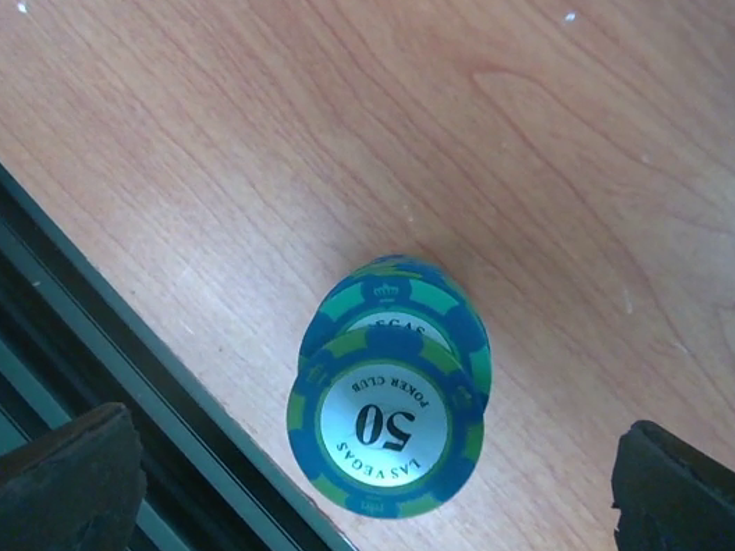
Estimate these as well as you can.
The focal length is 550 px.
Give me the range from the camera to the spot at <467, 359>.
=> The camera is 110 mm from the spot at <467, 359>.
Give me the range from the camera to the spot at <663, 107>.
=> The camera is 145 mm from the spot at <663, 107>.
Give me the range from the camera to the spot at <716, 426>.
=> The camera is 155 mm from the spot at <716, 426>.
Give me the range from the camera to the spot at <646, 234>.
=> The camera is 150 mm from the spot at <646, 234>.
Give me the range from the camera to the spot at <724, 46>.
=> The camera is 141 mm from the spot at <724, 46>.
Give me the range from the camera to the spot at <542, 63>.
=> The camera is 148 mm from the spot at <542, 63>.
